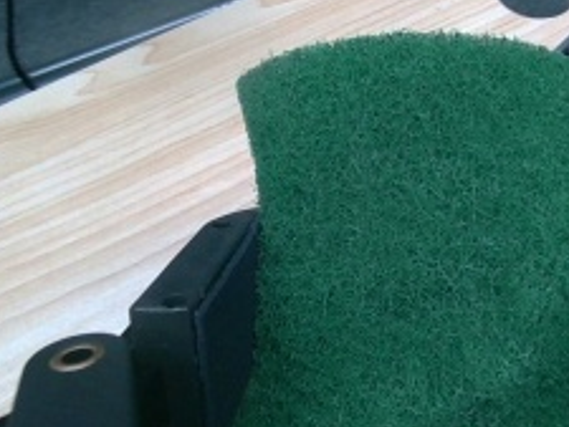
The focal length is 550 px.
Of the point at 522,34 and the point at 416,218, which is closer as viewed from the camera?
the point at 416,218

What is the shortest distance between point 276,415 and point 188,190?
21.4cm

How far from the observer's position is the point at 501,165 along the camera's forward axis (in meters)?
0.078

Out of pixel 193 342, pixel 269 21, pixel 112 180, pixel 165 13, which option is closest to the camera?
pixel 193 342

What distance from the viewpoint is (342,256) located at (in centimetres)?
8.2

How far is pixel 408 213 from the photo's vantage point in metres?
0.080

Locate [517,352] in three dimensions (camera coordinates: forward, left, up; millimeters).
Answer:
(75, -34, -20)

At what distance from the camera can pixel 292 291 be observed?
0.085m

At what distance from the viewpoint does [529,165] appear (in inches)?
3.06

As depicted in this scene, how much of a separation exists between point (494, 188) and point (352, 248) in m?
0.023

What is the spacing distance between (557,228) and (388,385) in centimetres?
3.4

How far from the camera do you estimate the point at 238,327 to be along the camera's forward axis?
0.081 m

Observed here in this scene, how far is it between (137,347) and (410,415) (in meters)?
0.038

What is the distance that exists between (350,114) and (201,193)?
20.8 cm

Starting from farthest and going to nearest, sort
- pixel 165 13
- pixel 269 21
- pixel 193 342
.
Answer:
pixel 165 13, pixel 269 21, pixel 193 342

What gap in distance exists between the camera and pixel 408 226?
0.080 metres

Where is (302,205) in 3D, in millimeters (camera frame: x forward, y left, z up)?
(85, -3, 1)

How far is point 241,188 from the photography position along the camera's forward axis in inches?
11.15

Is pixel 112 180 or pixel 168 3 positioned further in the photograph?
pixel 168 3

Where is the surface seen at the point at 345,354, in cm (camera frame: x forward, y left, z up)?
(8.0, -0.9, -2.1)

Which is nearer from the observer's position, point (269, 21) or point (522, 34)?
point (522, 34)

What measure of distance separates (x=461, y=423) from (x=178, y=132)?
0.253 metres

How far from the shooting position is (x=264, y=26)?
325 mm
